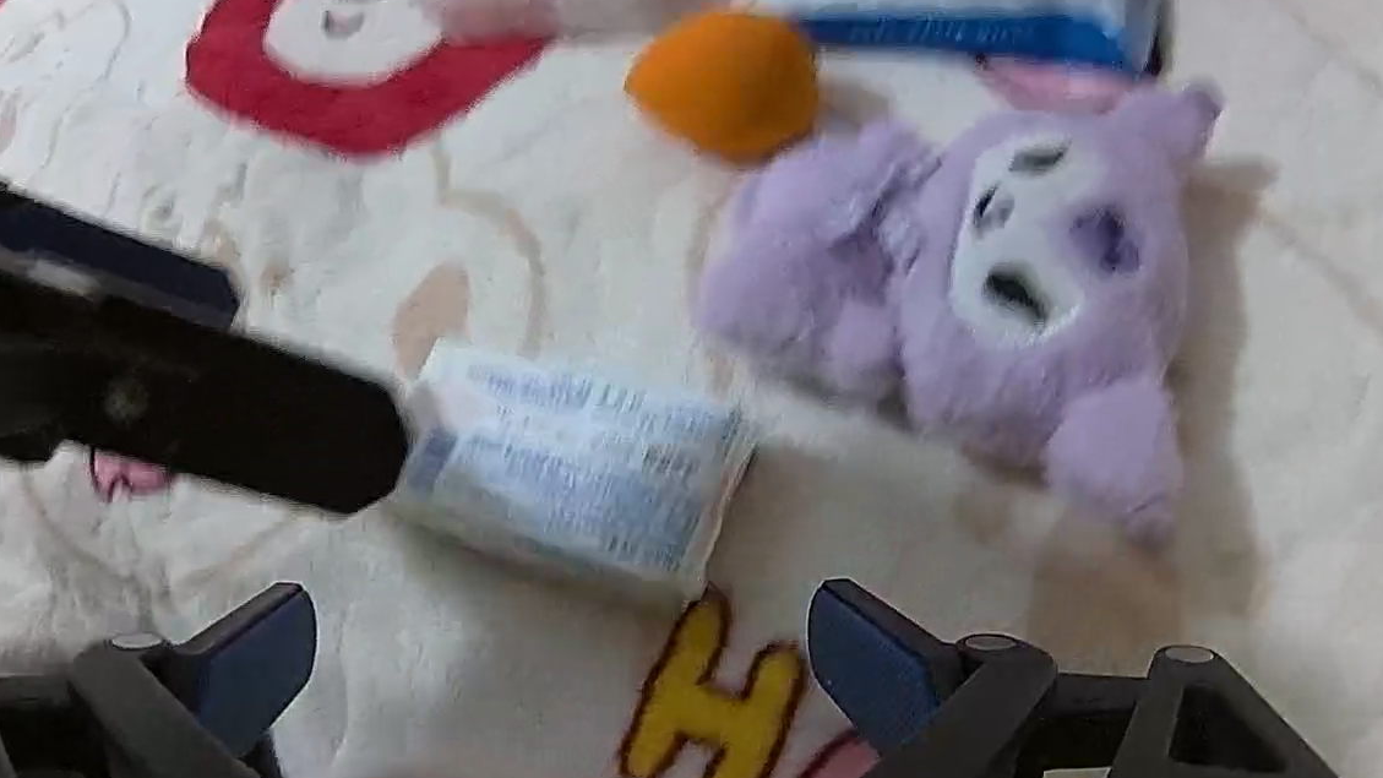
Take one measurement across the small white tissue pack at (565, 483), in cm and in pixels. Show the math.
Real size ~ 4.4 cm
Endpoints: (544, 575), (593, 368)
Size in pixels = sqrt((593 - 544)**2 + (575 - 368)**2) = 213 px
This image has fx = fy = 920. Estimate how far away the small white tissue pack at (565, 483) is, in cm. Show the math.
Distance = focal length * real size / size in pixels = 920 * 4.4 / 213 = 19.0 cm
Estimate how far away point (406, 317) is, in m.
0.248
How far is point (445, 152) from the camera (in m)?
0.277
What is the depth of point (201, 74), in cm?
36.3
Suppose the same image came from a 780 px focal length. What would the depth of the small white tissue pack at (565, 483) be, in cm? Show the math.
Distance = focal length * real size / size in pixels = 780 * 4.4 / 213 = 16.1 cm
